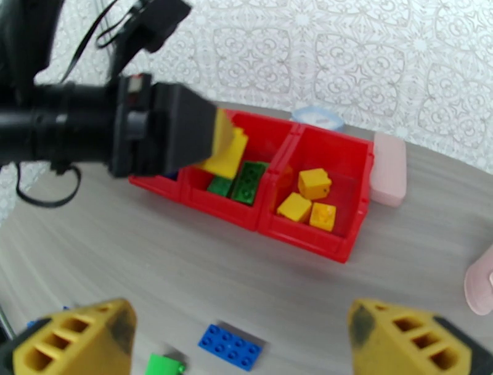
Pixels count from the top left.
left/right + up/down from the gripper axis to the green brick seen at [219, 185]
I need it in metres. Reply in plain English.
The alignment correction needed for the green brick seen at [219, 185] in the gripper's frame is 0.040 m to the left and 0.090 m down.
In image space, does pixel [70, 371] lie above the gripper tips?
No.
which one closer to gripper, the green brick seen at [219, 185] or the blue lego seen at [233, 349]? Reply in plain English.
The blue lego is the closer one.
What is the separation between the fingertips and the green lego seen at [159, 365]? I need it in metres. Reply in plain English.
Looks like 0.208 m.
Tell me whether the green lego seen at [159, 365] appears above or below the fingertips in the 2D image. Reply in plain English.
In the 2D image, the green lego seen at [159, 365] is below the fingertips.
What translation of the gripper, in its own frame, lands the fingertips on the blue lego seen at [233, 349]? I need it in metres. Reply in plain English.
In the end effector's own frame, reaching the blue lego seen at [233, 349] takes a move of 0.014 m to the left, 0.172 m down and 0.071 m forward.
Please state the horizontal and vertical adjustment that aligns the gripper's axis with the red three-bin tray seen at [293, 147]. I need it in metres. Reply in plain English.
Move the gripper 0.065 m to the right and 0.025 m down.
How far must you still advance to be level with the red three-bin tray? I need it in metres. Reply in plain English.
Approx. 0.278 m.
